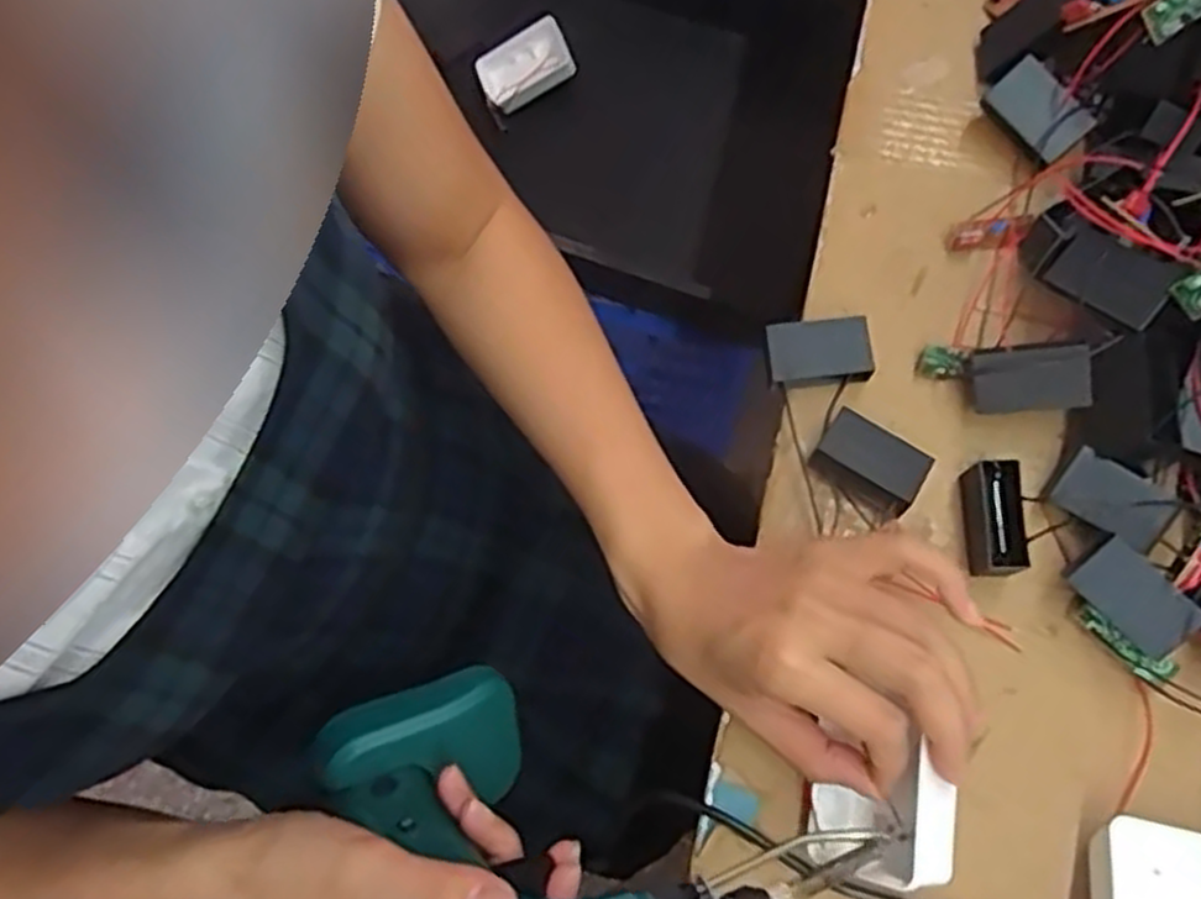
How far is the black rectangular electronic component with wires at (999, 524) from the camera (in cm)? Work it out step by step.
Endpoints: (987, 460), (1000, 576)
True size ~ 5.3 cm
Size in the image = sqrt((1000 - 987)**2 + (576 - 460)**2) = 117 px
Focal length ~ 920 px
Depth = focal length * true size / size in the image = 920 * 5.3 / 117 = 41.7 cm
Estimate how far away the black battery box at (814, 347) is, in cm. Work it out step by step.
Endpoints: (768, 358), (871, 346)
True size ~ 5.0 cm
Size in the image = sqrt((871 - 768)**2 + (358 - 346)**2) = 104 px
Depth = focal length * true size / size in the image = 920 * 5.0 / 104 = 44.2 cm
